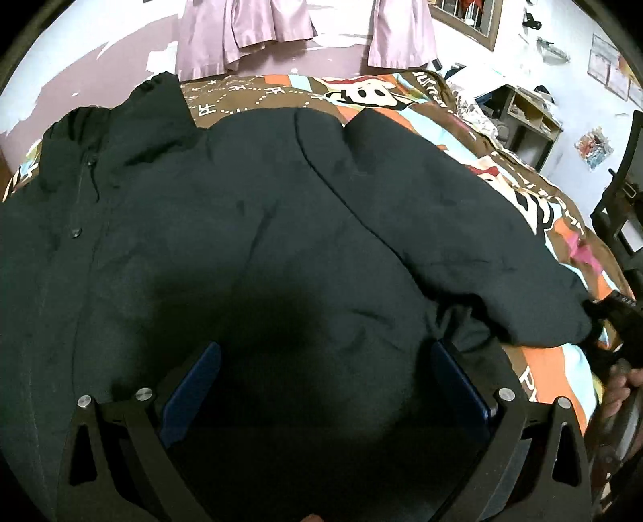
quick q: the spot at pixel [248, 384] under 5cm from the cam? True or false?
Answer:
False
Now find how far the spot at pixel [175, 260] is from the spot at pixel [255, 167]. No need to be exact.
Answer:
Around 8cm, point to point.
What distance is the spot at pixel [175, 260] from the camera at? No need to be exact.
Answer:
Its depth is about 12cm.
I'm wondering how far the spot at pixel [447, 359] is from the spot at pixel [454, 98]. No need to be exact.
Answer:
It's about 102cm.
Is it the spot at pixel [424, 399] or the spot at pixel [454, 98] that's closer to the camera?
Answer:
Pretty sure it's the spot at pixel [424, 399].
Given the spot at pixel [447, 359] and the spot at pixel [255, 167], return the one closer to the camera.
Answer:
The spot at pixel [447, 359], I think.
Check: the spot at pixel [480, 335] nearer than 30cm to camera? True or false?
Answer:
True
